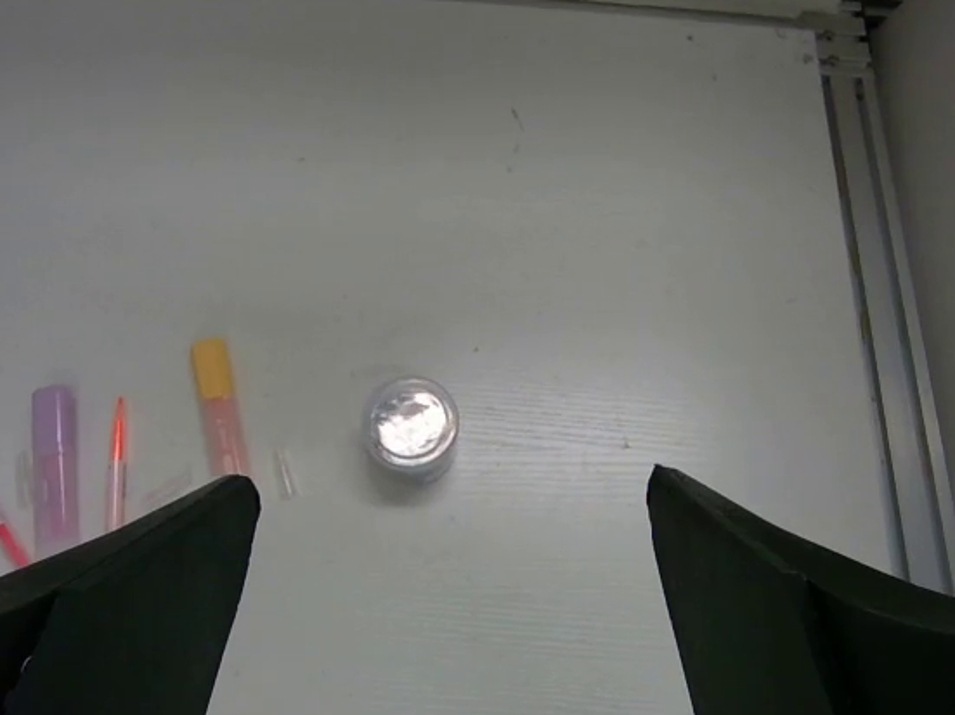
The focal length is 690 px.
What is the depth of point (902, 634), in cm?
6.1
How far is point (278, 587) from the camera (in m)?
0.428
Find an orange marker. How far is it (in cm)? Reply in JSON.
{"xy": [115, 501], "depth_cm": 43.6}
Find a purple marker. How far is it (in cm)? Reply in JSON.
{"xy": [52, 402], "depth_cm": 44.1}
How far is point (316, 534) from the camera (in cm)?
44.0
